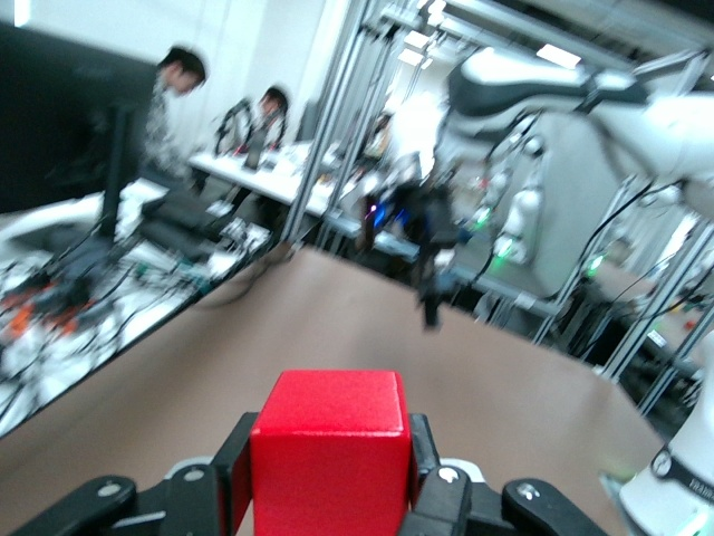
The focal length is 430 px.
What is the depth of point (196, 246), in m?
1.095
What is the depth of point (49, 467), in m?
0.488
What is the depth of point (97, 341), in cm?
69.2
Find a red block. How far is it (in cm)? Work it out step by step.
Location: (330, 438)
Edge pixels: (251, 453), (409, 453)
Apparent span = 409 - 251 = 158 px
True span ~ 4.9 cm
Depth = focal length * true span / apparent span = 430 * 4.9 / 158 = 13.3 cm
